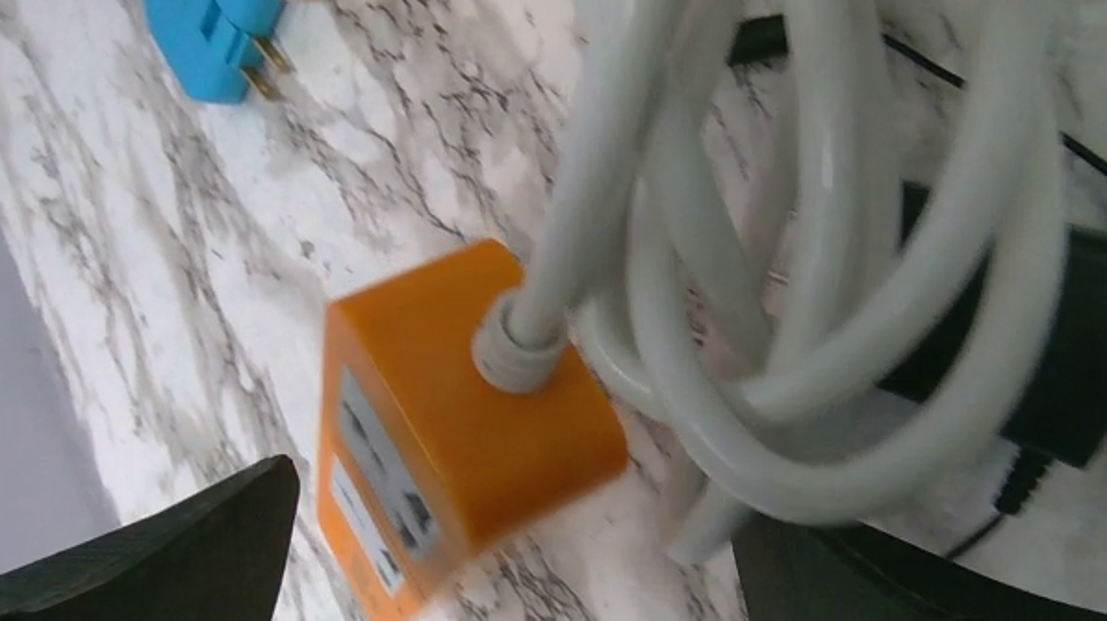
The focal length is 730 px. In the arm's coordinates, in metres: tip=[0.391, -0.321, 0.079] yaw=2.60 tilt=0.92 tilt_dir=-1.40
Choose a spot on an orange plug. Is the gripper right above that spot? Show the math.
Orange plug: pixel (464, 425)
Spot straight below the gripper: (510, 479)
Error right in the picture ≈ 0.018 m (as if seen from straight overhead; perspective puts the point's pixel left of the landing spot)
Error up in the picture ≈ 0.021 m
Picture right, in the arm's axes = (cos(yaw), sin(yaw)) = (cos(2.60), sin(2.60)) = (-0.857, 0.516)
Picture up, in the arm's axes = (-sin(yaw), cos(yaw)) = (-0.516, -0.857)
Move = error right * picture right + error up * picture up = 0.018 * (-0.857, 0.516) + 0.021 * (-0.516, -0.857) = (-0.026, -0.009) m
Target = tip + move = (0.391, -0.321) + (-0.026, -0.009) = (0.365, -0.330) m
Length of the move = sqrt((-0.026)^2 + (-0.009)^2) = 0.028 m
Lined up (within 0.02 m)? 0.028 >= 0.02, so no
